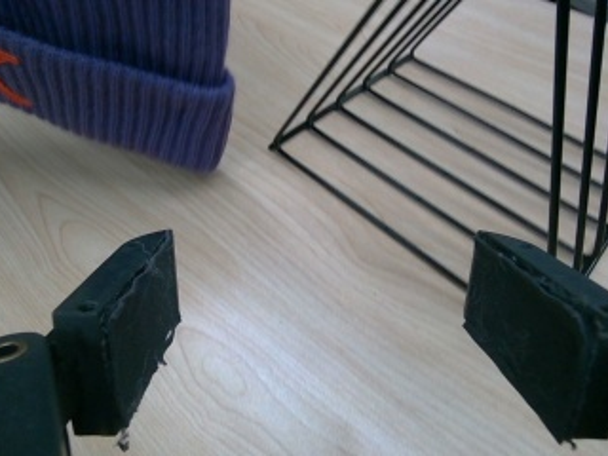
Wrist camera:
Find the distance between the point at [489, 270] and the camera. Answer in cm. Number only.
9.0

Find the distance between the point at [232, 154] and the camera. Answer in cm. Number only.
27.2

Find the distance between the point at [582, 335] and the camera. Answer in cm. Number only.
6.8

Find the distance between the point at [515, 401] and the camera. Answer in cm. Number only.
19.0

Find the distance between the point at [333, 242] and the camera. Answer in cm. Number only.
23.5

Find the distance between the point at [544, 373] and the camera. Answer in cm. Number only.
7.6

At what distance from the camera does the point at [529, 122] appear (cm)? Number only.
30.5

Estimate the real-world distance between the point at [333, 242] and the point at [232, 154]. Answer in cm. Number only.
9.3

